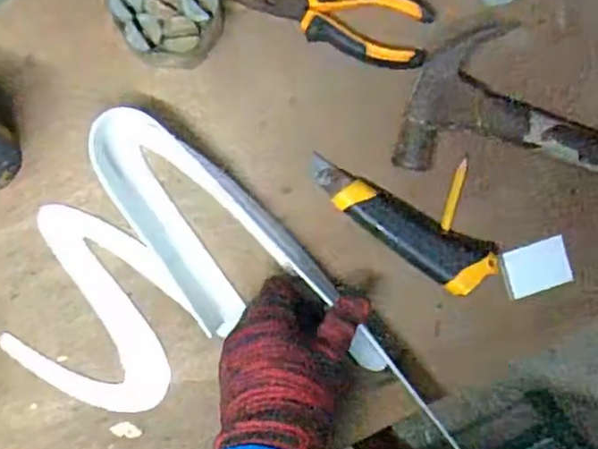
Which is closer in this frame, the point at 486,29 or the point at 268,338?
the point at 268,338

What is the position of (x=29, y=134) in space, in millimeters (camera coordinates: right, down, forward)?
(-203, -67, 501)

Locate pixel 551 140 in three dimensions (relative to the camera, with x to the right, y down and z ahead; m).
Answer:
(0.190, -0.063, 0.495)

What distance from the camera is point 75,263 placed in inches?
19.73

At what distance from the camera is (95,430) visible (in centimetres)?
50.3

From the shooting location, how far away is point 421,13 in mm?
496

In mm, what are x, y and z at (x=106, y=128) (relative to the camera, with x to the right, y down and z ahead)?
(-139, -69, 481)

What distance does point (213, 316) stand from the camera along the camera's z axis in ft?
1.65

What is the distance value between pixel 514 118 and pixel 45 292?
377mm

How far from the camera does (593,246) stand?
51.0 centimetres

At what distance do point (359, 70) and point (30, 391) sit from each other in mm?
352

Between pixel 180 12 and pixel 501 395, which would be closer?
pixel 180 12

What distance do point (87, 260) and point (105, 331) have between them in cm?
5.6

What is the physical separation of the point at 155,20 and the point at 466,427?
1.277 feet

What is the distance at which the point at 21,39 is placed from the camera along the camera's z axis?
19.90 inches

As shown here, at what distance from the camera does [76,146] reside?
0.50m

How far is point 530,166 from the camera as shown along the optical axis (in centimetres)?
50.0

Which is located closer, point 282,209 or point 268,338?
point 268,338

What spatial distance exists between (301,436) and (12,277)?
257mm

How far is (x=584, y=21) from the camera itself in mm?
505

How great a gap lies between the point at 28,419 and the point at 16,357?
0.163 feet
